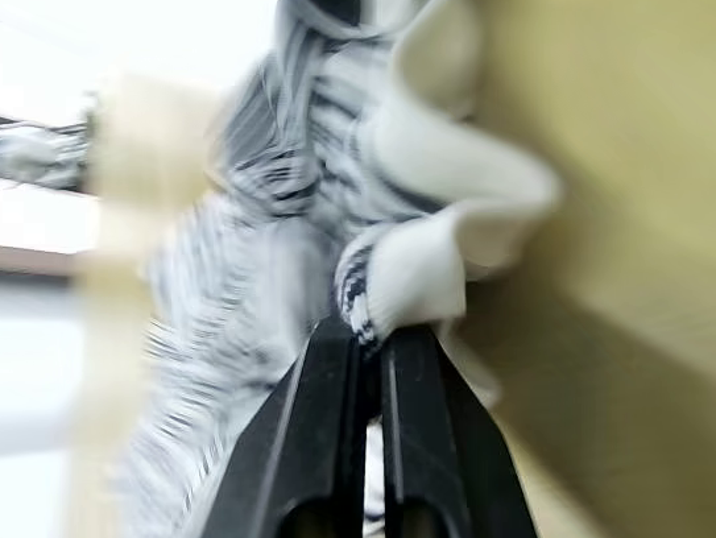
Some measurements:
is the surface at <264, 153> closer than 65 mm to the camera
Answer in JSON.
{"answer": false}
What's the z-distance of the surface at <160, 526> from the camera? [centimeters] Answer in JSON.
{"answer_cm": 20.9}
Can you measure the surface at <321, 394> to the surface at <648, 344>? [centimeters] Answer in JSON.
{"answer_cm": 6.1}
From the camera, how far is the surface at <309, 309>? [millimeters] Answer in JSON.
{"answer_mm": 135}
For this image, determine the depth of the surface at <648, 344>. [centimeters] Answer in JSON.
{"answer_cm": 7.1}
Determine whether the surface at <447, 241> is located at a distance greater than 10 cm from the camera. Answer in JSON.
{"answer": false}
